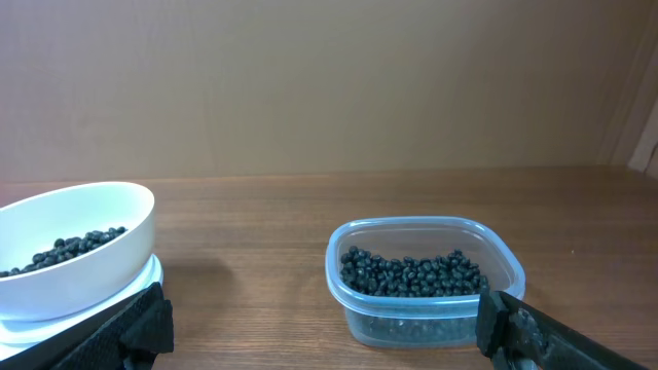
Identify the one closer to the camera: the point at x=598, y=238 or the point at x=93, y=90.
the point at x=598, y=238

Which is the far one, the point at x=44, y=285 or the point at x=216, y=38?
the point at x=216, y=38

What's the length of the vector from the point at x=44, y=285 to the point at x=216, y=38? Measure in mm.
~417 mm

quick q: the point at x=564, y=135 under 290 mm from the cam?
no

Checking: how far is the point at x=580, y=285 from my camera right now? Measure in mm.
~348 mm

